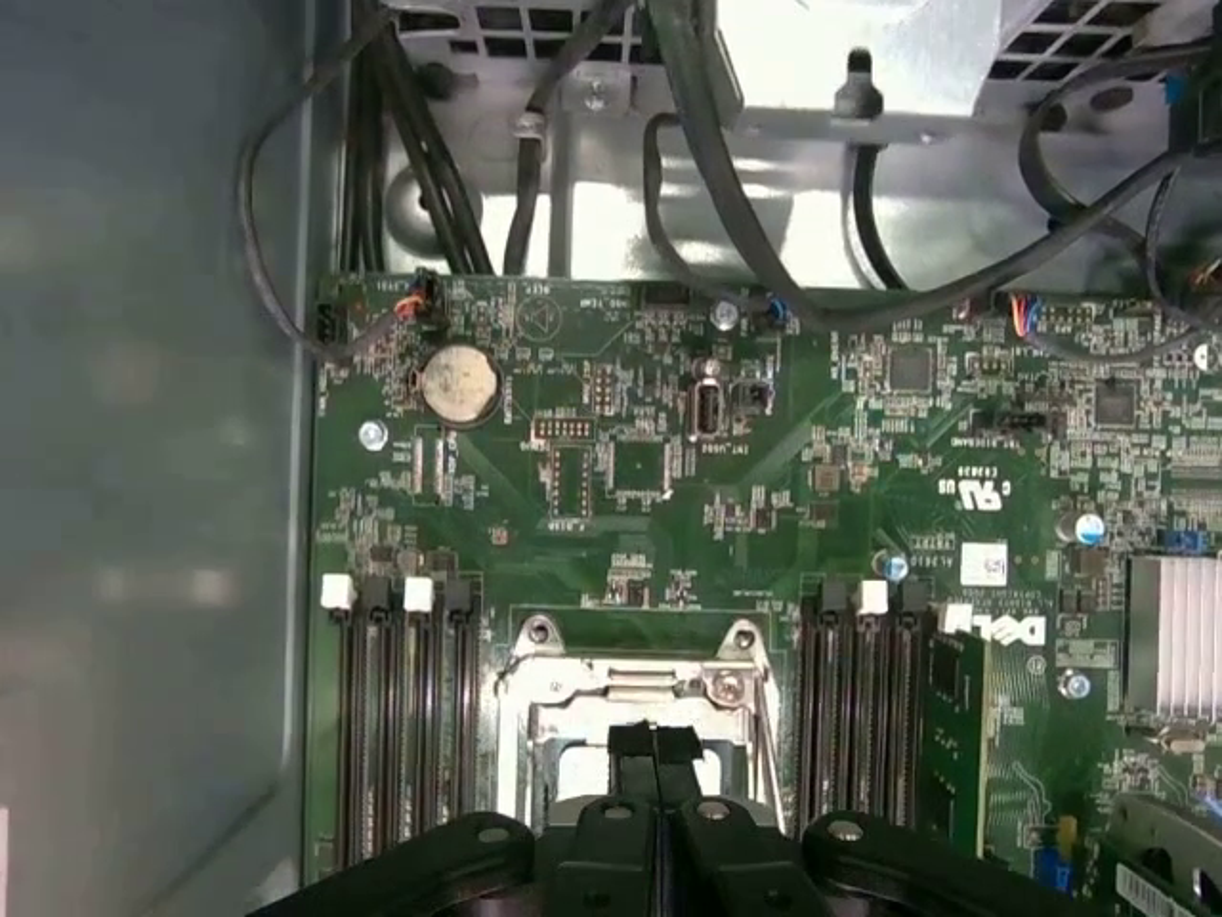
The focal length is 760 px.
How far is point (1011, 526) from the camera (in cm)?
21.0
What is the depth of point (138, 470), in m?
0.13
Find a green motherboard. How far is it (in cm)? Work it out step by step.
Position in the image: (860, 554)
Edges: (311, 576), (1165, 591)
Size in pixels = √((1165 − 311)² + (591 − 576)²) = 854 px
Physical size ≈ 23.0 cm
Distance = focal length × physical size ÷ size in pixels = 760 × 23.0 ÷ 854 = 20.5 cm
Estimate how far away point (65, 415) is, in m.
0.11
